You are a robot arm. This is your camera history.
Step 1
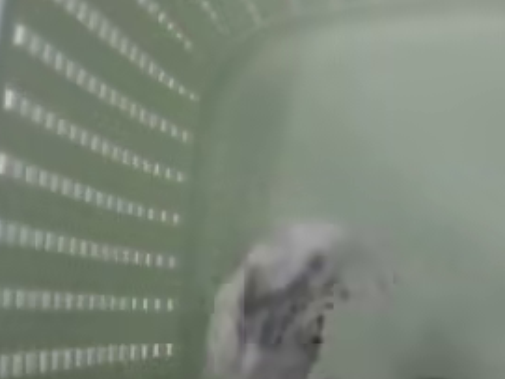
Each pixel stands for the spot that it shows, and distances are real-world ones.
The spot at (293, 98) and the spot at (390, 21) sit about 3 centimetres from each other.
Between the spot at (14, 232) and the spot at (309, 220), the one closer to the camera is the spot at (14, 232).
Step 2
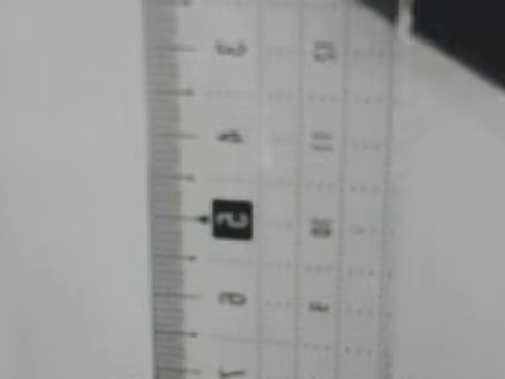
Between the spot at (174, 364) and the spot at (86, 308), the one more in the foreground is the spot at (174, 364).
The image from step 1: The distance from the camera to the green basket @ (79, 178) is 18 centimetres.
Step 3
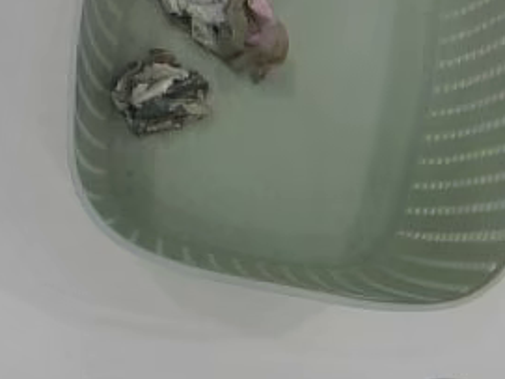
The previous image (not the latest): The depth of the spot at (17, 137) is 29 centimetres.
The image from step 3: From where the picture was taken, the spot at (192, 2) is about 36 centimetres away.
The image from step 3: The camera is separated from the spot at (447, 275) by 32 centimetres.
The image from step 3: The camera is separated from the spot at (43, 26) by 36 centimetres.
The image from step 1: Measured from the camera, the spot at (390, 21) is 23 centimetres away.
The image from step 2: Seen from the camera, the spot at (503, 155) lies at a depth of 27 centimetres.
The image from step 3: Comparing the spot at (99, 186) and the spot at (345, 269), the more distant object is the spot at (345, 269).
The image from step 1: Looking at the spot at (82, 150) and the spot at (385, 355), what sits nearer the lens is the spot at (82, 150).
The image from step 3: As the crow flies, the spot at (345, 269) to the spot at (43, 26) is 15 centimetres.
